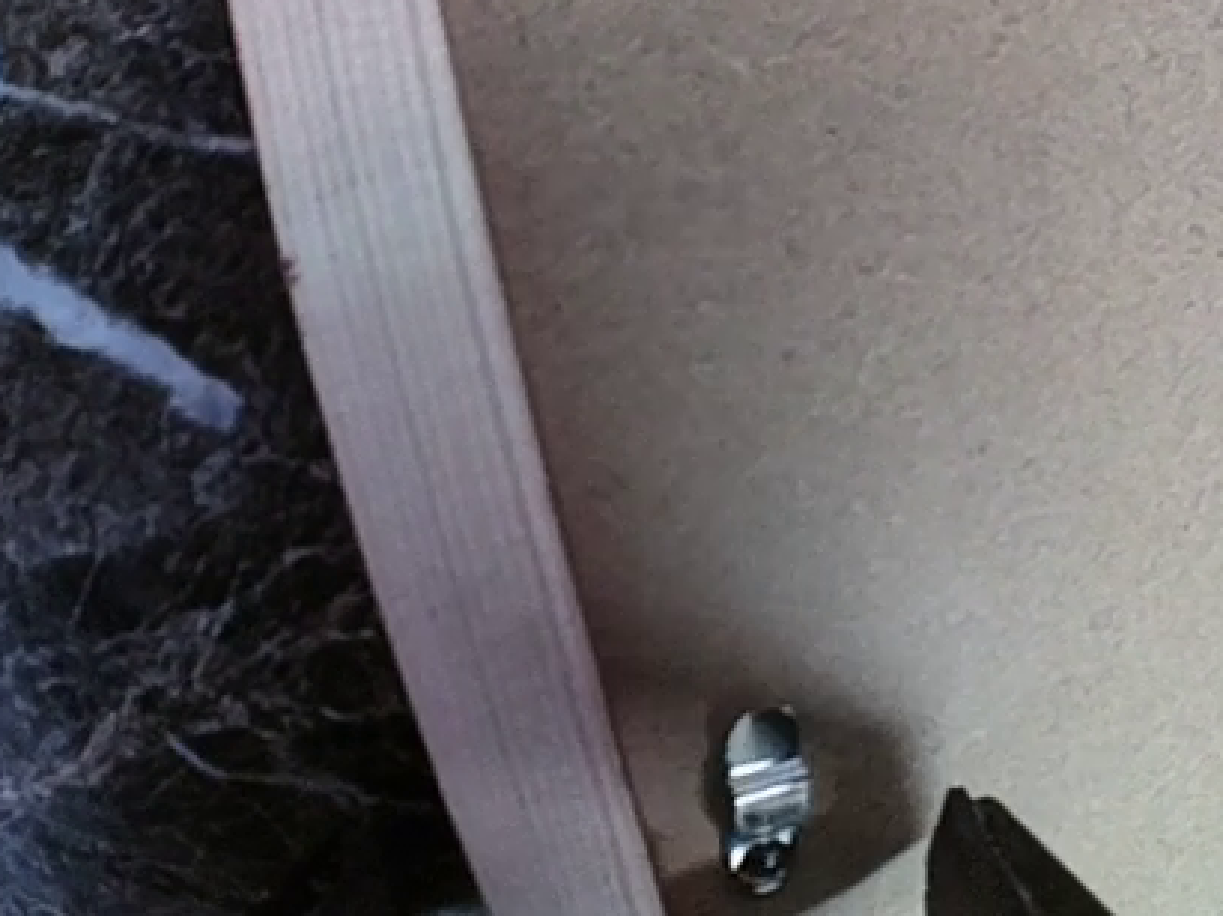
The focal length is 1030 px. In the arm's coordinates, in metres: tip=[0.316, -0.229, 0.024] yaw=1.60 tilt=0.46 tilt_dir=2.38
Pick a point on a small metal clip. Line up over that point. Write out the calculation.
Small metal clip: at (768, 774)
Going straight down, the gripper lands at: (669, 859)
Offset right in the picture ≈ 0.012 m
Offset up in the picture ≈ 0.006 m
Picture right, in the arm's axes = (cos(yaw), sin(yaw)) = (cos(1.60), sin(1.60)) = (-0.029, 1.000)
Picture up, in the arm's axes = (-sin(yaw), cos(yaw)) = (-1.000, -0.029)
Move = offset right · picture right + offset up · picture up = 0.012 · (-0.029, 1.000) + 0.006 · (-1.000, -0.029) = (-0.006, 0.012) m
Target = tip + move = (0.316, -0.229) + (-0.006, 0.012) = (0.310, -0.217) m
Distance to move = √((-0.006)² + 0.012²) = 0.013 m
Lined up already (within 0.02 m)? 0.013 < 0.02, so yes
